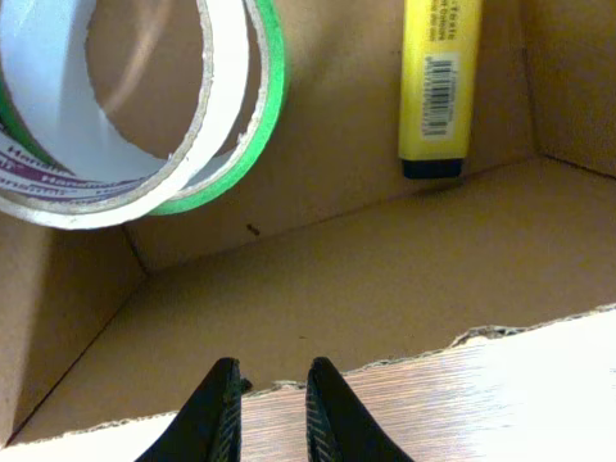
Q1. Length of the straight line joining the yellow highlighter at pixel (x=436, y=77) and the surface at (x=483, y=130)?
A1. I'd say 1.3 inches.

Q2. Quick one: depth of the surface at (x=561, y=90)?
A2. That's 6.0 inches.

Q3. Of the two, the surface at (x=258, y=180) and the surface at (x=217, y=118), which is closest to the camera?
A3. Going with the surface at (x=217, y=118).

